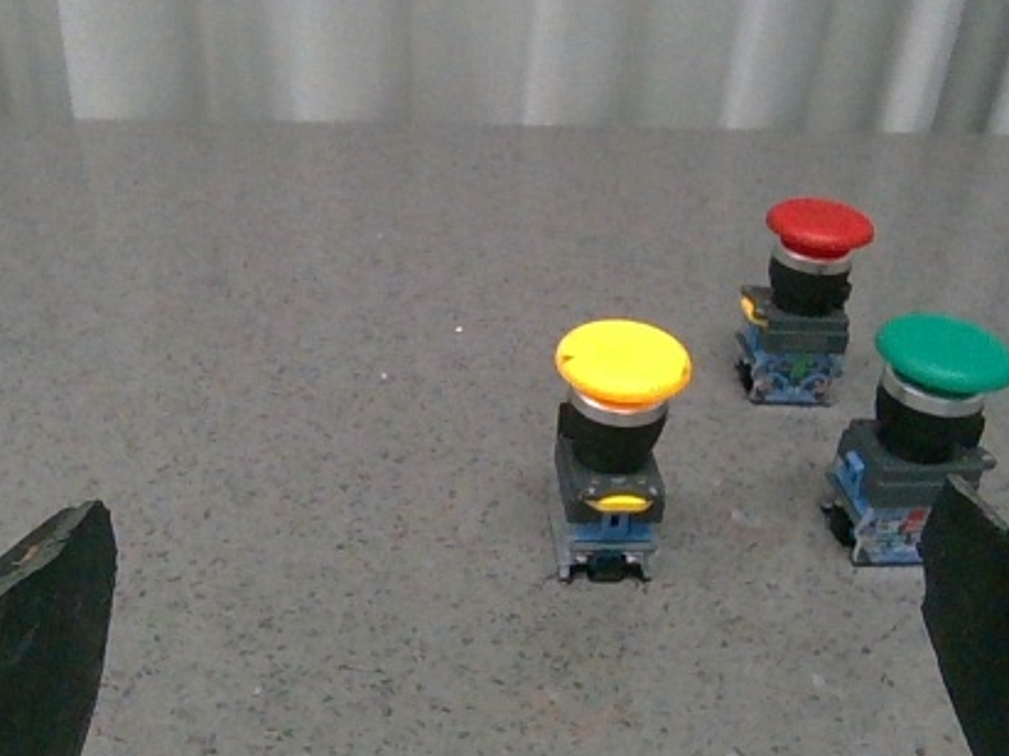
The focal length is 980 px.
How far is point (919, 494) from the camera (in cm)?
29.5
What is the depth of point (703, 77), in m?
0.680
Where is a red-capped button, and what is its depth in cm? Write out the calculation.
Pixel: (818, 229)
Endpoints: (774, 230), (872, 230)
Size in the image = 872 - 774 = 98 px
True size ≈ 3.5 cm
Distance = focal length × true size / size in the image = 980 × 3.5 / 98 = 35.0 cm
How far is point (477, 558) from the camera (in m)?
0.313
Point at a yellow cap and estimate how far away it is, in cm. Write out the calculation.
Pixel: (622, 364)
Endpoints: (556, 363), (691, 363)
Size in the image = 691 - 556 = 135 px
True size ≈ 3.8 cm
Distance = focal length × true size / size in the image = 980 × 3.8 / 135 = 27.6 cm
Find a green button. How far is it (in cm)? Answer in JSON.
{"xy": [943, 354], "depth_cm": 28.1}
